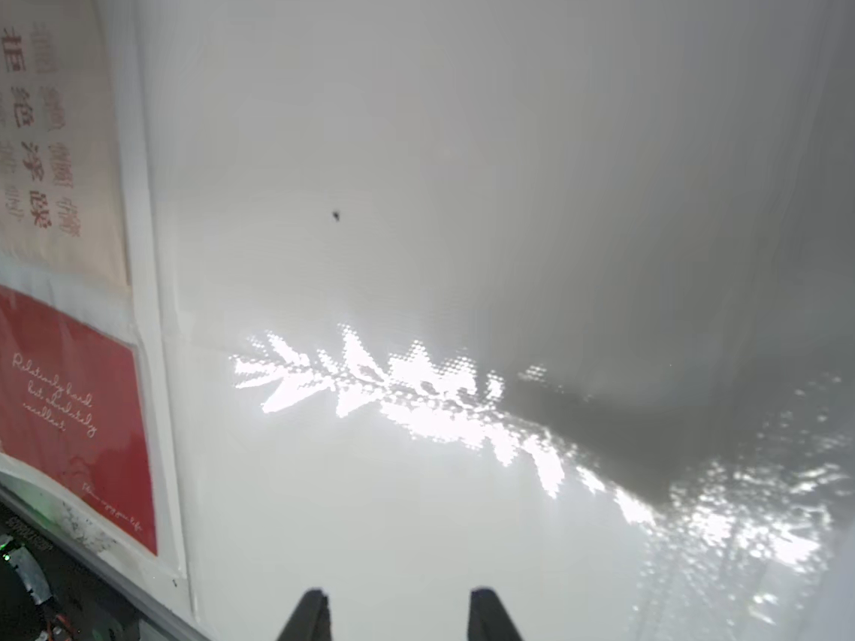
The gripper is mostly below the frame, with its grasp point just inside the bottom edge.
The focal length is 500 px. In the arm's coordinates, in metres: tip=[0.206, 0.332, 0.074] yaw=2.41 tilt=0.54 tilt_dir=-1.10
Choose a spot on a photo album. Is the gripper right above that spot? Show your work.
Photo album: at (479, 136)
Spot straight below the gripper: (492, 494)
Gap right in the picture: about -0.005 m
Gap up in the picture: about 0.084 m
Picture right, in the arm's axes = (cos(yaw), sin(yaw)) = (cos(2.41), sin(2.41)) = (-0.744, 0.668)
Picture up, in the arm's axes = (-sin(yaw), cos(yaw)) = (-0.668, -0.744)
Move = gap right * picture right + gap up * picture up = -0.005 * (-0.744, 0.668) + 0.084 * (-0.668, -0.744) = (-0.052, -0.066) m
New position = tip + move = (0.206, 0.332) + (-0.052, -0.066) = (0.154, 0.266) m
Length of the move = sqrt((-0.052)^2 + (-0.066)^2) = 0.084 m
Lined up (within 0.02 m)? 0.084 >= 0.02, so no
